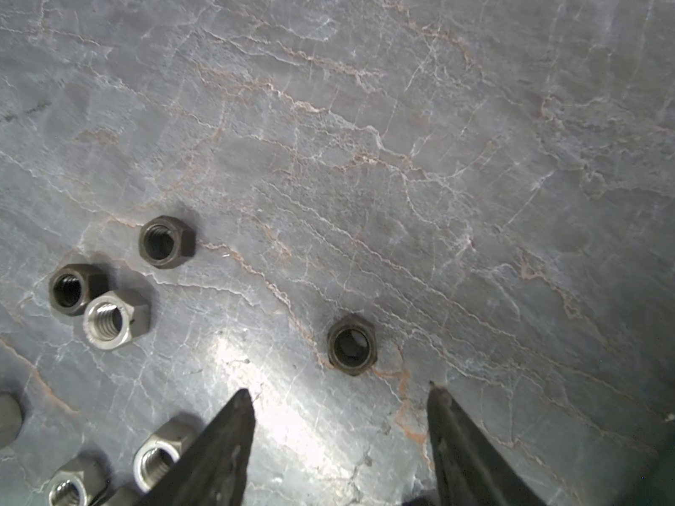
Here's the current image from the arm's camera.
To widen the gap between the black nut located at (166, 243) and the dark nut located at (352, 338) by moving only the black nut located at (166, 243), should it be shoved right or left in the image?
Answer: Left
With the origin at the dark nut located at (352, 338) and x increasing to the left in the image, is the black nut located at (166, 243)'s x coordinate positive or negative?
Answer: Positive
